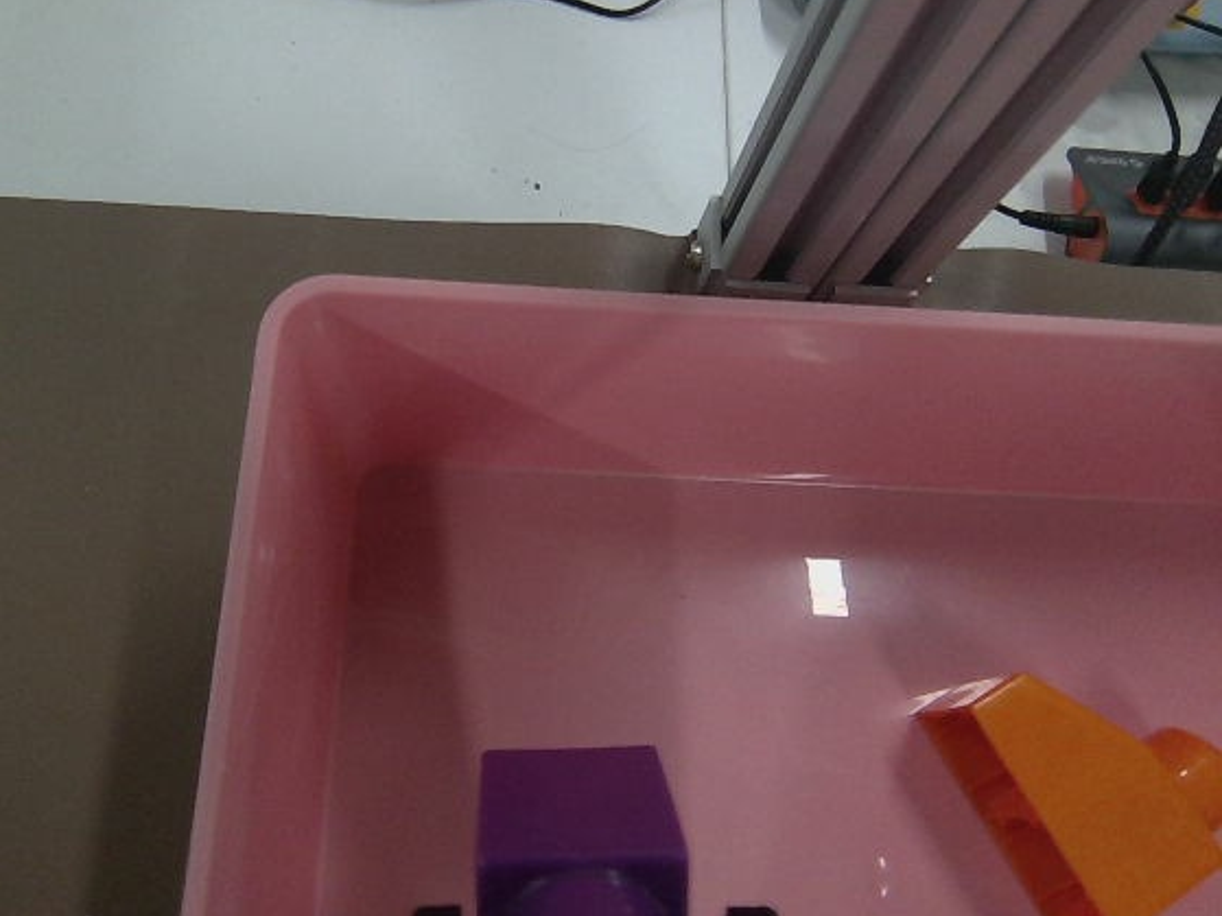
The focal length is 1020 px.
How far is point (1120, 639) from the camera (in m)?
0.30
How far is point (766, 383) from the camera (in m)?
0.25
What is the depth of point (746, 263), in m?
0.30
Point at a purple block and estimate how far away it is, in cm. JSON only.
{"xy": [580, 834], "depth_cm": 14.6}
